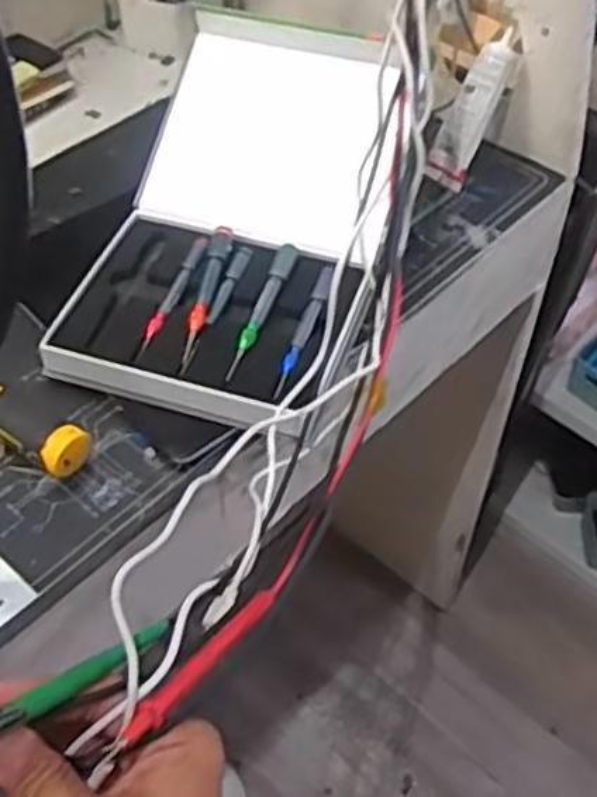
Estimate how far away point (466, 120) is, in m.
0.731
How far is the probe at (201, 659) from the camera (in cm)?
39.1
